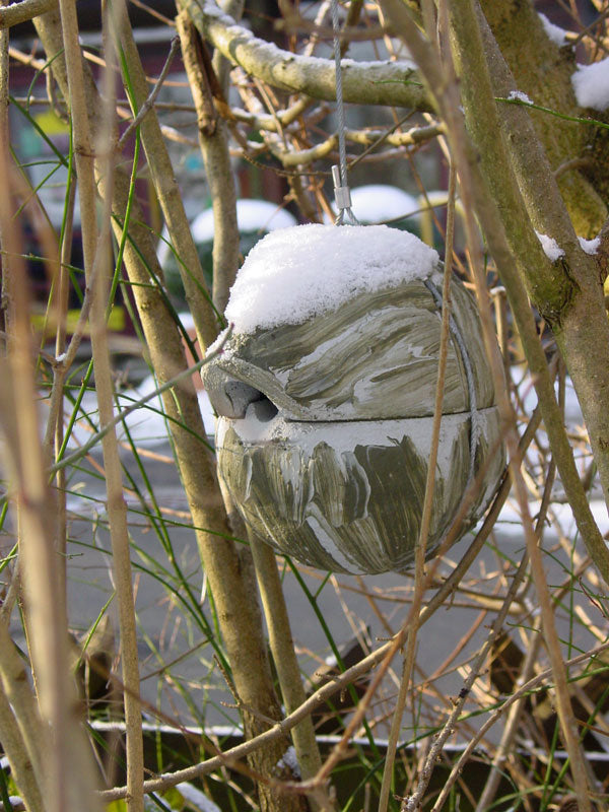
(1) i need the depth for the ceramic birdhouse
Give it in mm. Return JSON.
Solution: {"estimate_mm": 676}
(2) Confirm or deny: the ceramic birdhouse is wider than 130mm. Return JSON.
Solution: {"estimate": true}
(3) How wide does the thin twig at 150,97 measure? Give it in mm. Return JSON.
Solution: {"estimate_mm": 4}
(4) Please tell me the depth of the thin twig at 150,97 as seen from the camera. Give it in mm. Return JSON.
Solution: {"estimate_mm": 702}
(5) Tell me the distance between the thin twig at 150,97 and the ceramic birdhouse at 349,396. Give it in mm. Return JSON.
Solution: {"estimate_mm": 200}
